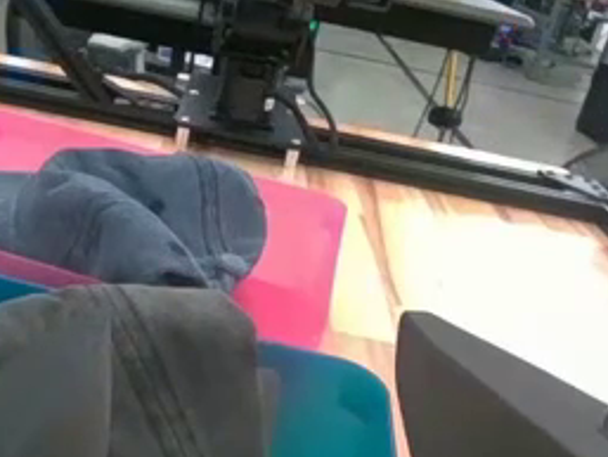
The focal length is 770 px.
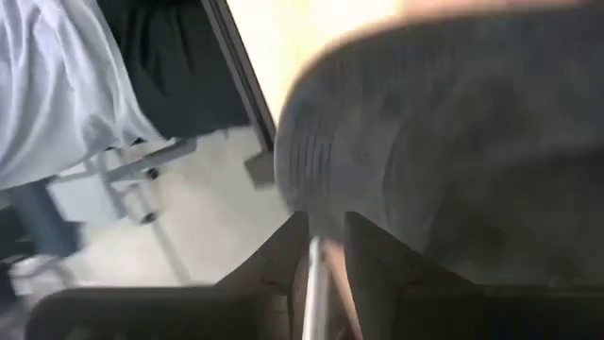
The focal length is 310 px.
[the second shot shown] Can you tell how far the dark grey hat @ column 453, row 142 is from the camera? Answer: 14.9 cm
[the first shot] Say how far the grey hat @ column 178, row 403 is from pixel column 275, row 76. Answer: 53.3 cm
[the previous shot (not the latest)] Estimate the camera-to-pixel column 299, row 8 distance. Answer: 68.4 cm
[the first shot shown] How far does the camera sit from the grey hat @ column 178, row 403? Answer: 23.9 cm
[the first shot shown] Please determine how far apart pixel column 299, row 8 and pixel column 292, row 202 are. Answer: 24.8 cm
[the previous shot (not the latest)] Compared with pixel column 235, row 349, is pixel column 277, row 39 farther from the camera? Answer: yep
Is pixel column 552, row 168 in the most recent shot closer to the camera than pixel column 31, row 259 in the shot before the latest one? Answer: yep
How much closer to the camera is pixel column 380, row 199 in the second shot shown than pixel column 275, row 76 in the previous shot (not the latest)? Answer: 55.9 cm
